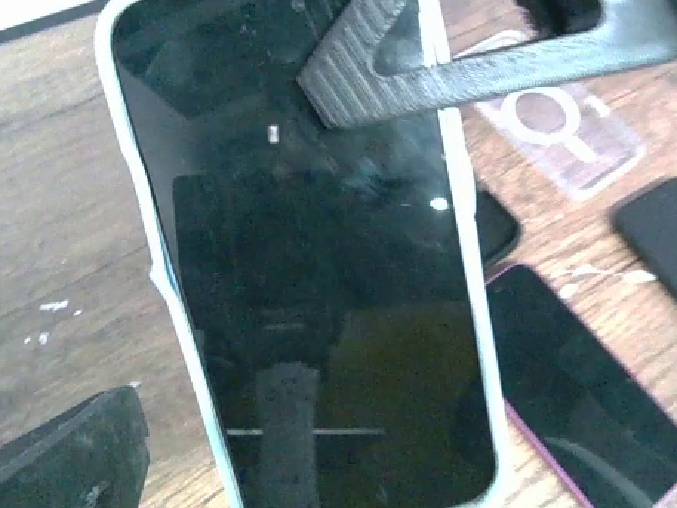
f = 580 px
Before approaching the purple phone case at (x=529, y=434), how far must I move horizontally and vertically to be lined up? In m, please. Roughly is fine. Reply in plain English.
Centering the claw on the purple phone case at (x=529, y=434) means moving it 0.06 meters right and 0.17 meters down.
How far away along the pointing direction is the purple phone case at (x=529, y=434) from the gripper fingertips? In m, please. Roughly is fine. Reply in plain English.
Moving straight along its axis, the tool tip reaches the level of the purple phone case at (x=529, y=434) after 0.16 meters.
